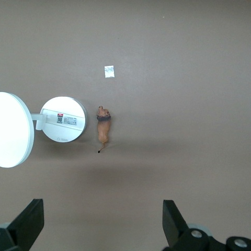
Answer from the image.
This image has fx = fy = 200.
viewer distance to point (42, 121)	42.2 centimeters
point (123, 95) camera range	54.0 centimeters
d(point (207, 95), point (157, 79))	13.9 centimeters
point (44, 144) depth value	55.0 centimeters
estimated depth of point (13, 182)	56.1 centimeters
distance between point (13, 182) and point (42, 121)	26.3 centimeters
